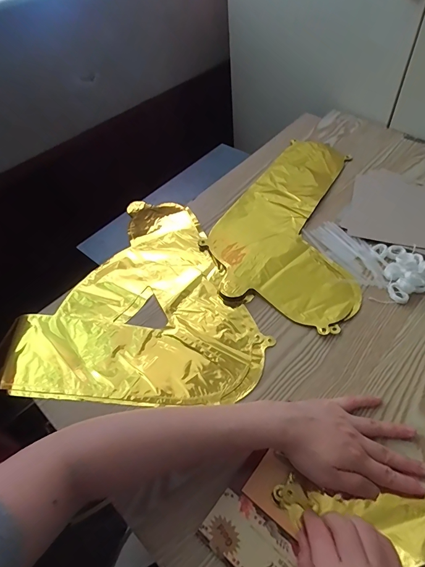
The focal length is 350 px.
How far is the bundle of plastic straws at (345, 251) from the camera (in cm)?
52.9
